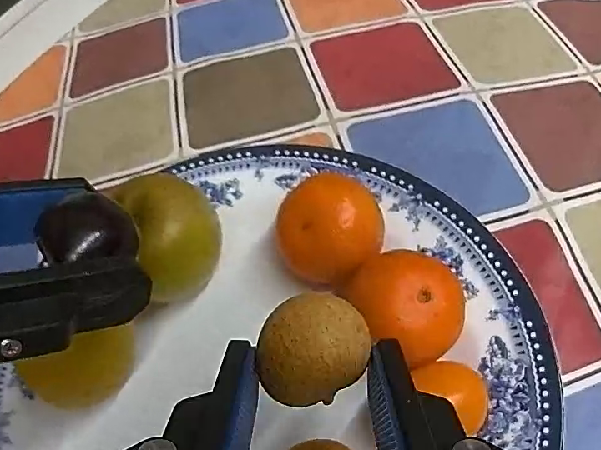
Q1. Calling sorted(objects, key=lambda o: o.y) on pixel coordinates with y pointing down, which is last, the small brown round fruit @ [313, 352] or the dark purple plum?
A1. the small brown round fruit

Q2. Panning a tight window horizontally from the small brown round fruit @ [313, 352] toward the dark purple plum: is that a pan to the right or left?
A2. left

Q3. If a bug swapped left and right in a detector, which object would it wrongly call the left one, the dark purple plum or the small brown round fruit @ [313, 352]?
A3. the small brown round fruit

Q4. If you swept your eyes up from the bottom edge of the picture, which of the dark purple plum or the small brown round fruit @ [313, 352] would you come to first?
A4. the small brown round fruit

